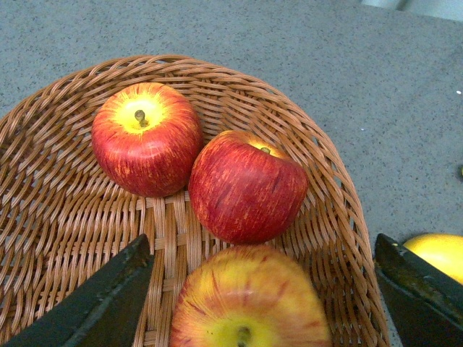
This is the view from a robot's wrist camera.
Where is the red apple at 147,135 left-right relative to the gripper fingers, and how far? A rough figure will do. 6 cm left
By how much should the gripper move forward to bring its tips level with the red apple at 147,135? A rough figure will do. 8 cm
